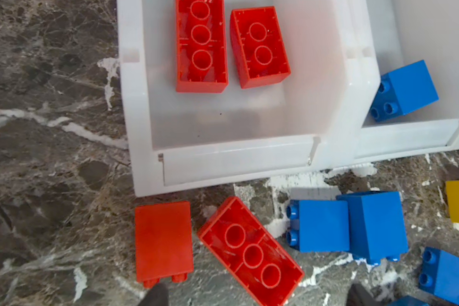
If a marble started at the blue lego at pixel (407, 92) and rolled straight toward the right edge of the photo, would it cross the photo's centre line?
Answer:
no
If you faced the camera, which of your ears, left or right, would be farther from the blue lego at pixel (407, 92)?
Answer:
right
